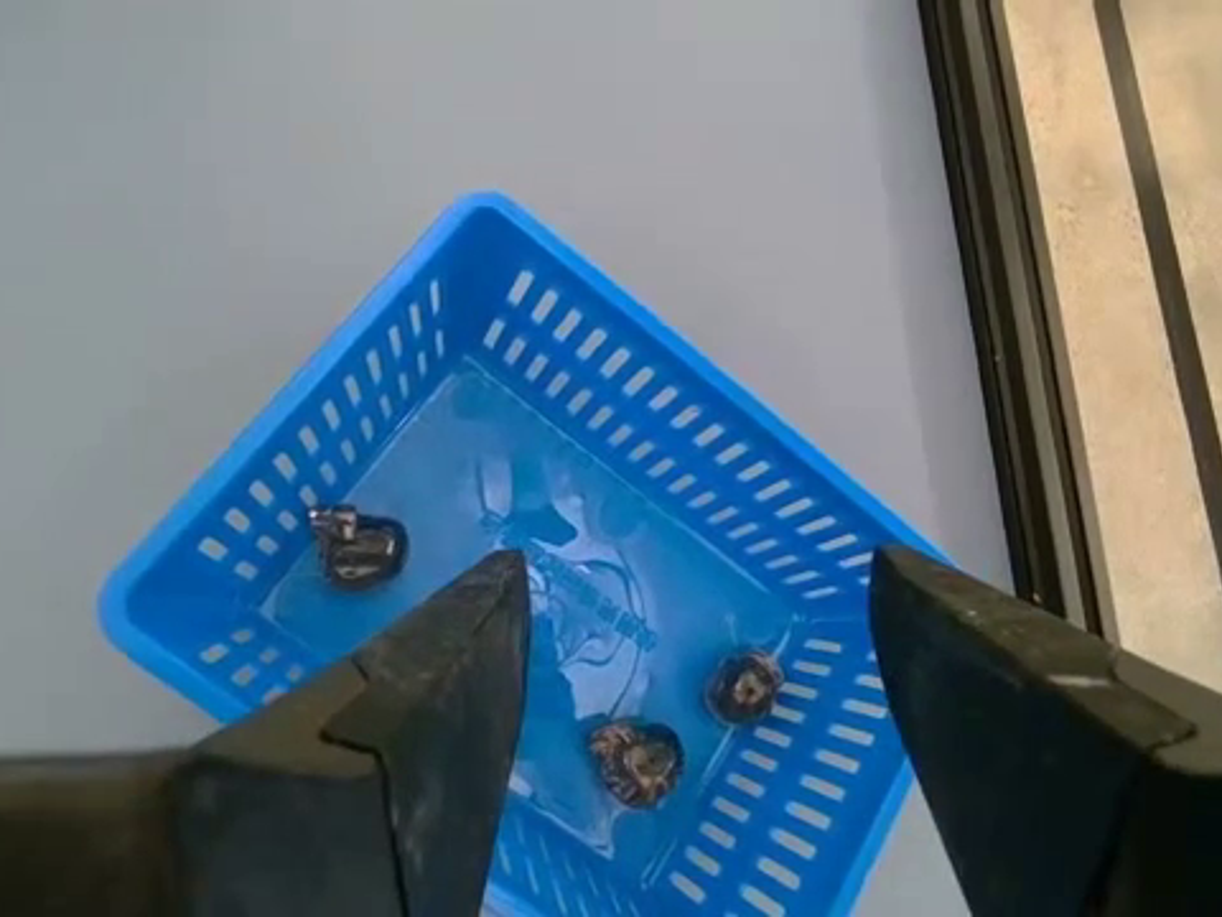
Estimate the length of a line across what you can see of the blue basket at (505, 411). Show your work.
Physical size ≈ 15.1 cm
Opposite edges: (279, 393), (864, 875)
Size in the image = √((864 - 279)² + (875 - 393)²) = 758 px
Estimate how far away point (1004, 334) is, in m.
0.272
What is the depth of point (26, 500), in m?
0.187
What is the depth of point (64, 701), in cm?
18.1
